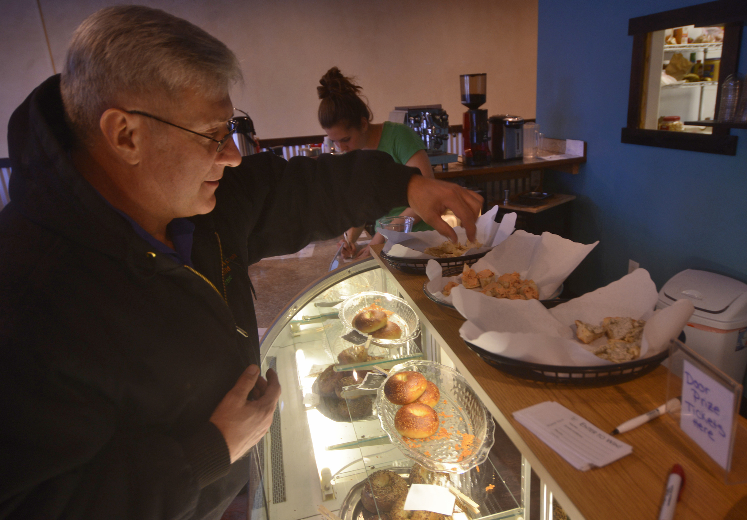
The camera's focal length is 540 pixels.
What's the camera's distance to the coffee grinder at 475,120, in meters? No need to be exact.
3.12
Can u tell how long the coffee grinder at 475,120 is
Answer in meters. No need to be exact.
0.53
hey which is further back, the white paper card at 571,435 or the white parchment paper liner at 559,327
white parchment paper liner
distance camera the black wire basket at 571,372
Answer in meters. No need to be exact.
0.66
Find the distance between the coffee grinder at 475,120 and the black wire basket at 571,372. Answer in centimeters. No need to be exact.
265
